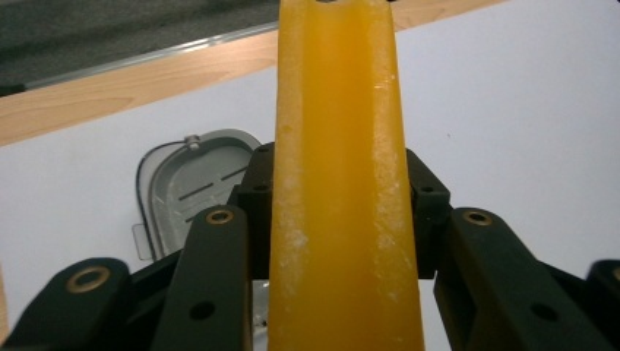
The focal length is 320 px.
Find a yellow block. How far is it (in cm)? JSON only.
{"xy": [342, 288], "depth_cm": 6.9}
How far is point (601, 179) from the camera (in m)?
0.297
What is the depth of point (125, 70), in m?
0.301
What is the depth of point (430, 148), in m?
0.288
